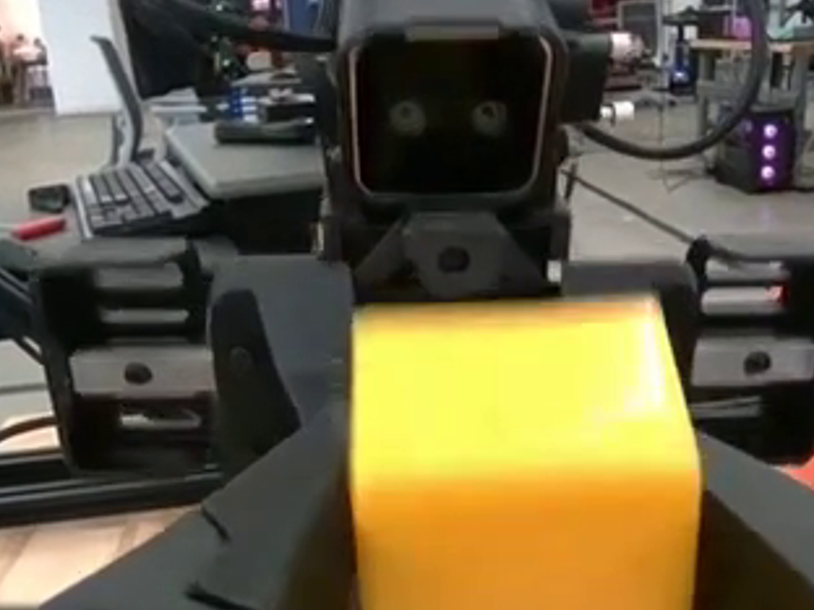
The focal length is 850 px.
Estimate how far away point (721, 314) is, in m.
0.197
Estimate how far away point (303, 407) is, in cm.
15.9
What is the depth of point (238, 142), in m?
1.205
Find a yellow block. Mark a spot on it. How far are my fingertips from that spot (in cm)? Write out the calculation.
Where the fingertips would meet: pixel (497, 440), depth ≈ 10.9 cm
Yellow block: pixel (523, 434), depth ≈ 8.2 cm
Forward = object depth - fingertip depth = 8.2 - 10.9 = -2.7 cm
Right of the fingertips ≈ 0.0 cm
Down from the fingertips ≈ -0.5 cm
Distance = √(forward² + right² + down²) = √((-2.7)² + 0.0² + (-0.5)²) = 2.7 cm
